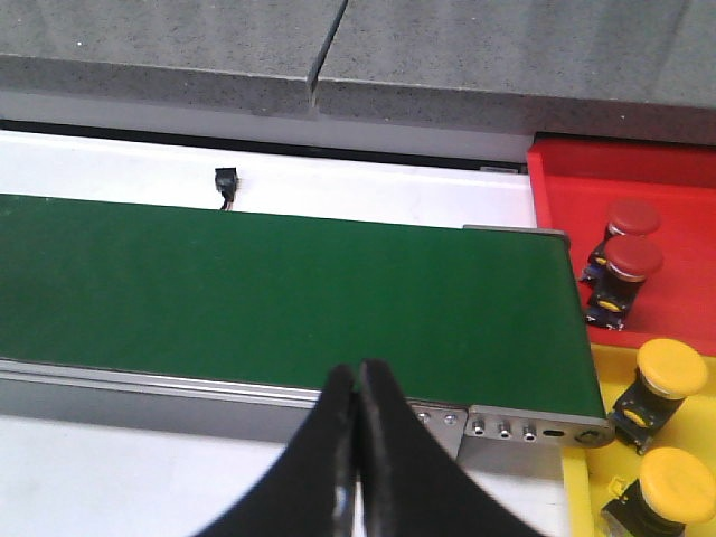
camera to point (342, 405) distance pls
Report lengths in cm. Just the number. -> 9.2
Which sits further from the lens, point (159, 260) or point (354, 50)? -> point (354, 50)
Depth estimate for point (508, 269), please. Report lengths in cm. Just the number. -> 38.5
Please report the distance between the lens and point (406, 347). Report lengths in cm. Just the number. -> 34.0
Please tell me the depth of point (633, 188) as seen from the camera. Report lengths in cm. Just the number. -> 55.3
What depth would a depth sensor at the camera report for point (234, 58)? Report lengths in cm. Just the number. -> 55.1
